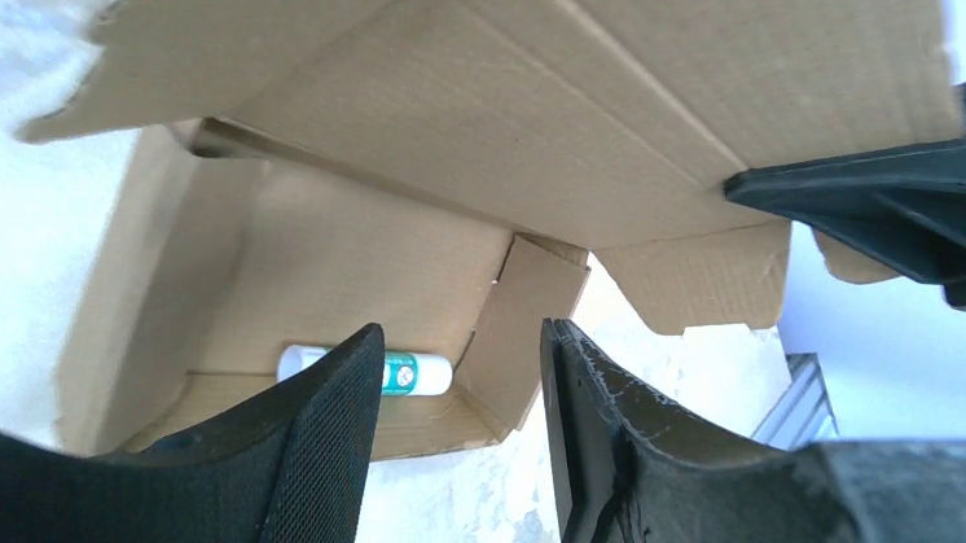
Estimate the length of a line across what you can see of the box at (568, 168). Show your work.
Actual size ≈ 21.4 cm
Endpoints: (104, 253), (954, 99)
Apparent size = √((954 − 104)² + (253 − 99)²) = 864 px
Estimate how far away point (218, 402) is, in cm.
20.3
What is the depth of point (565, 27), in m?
0.10
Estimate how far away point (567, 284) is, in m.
0.27
